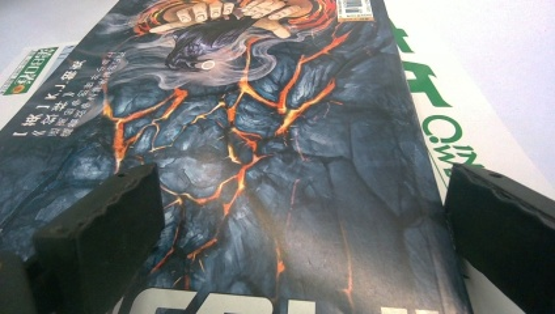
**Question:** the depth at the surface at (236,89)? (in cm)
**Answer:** Maybe 13.3cm.

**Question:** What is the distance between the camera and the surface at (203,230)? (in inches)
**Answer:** The surface at (203,230) sits about 3.6in away.

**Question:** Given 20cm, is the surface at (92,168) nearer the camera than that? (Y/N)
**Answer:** Y

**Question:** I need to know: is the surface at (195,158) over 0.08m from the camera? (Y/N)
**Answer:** Y

